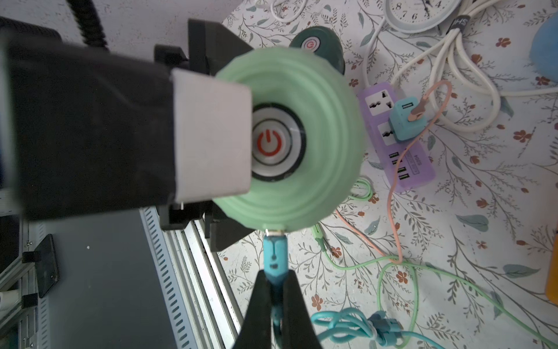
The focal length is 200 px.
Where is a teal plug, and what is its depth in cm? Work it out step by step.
Position in the image: (405, 128)
Edge pixels: (399, 100), (414, 137)
Apparent size = sqrt((414 - 399)^2 + (137 - 100)^2) = 40 px
Actual size: about 4.9 cm
Distance = focal length * actual size / apparent size = 200 * 4.9 / 40 = 24.5 cm
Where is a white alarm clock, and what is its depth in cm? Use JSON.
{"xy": [411, 16], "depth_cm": 32.1}
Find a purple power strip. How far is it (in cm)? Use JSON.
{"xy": [376, 97], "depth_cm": 30.8}
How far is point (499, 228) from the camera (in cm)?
24.5
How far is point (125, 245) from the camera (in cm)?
44.8
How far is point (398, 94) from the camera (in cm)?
32.7
